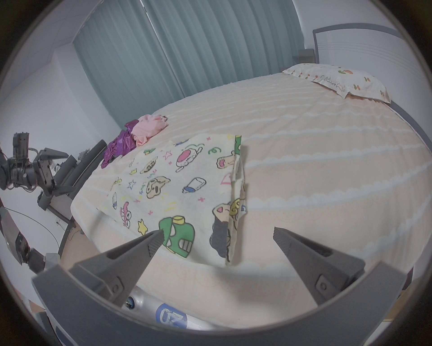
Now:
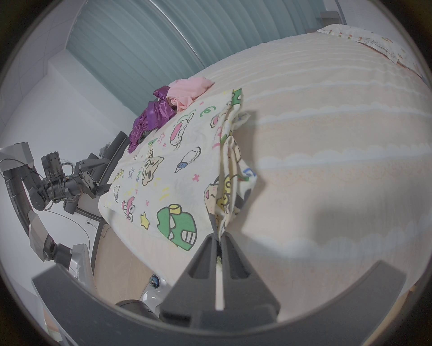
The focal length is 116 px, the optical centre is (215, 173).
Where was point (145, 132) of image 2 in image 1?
[114, 155]
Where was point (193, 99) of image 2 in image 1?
[147, 138]
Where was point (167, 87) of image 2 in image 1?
[137, 121]
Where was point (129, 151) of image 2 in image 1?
[102, 167]
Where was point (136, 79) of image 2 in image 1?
[124, 94]
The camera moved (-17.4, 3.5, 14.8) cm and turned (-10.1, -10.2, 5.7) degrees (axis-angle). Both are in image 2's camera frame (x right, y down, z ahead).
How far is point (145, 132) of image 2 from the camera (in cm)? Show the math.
Same point in image 1: (114, 155)
Lens distortion: too large to triangulate
Estimated depth ≈ 47.6 cm
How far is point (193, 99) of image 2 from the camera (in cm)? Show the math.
Same point in image 1: (147, 138)
Lens distortion: too large to triangulate
Estimated depth ≈ 37.5 cm
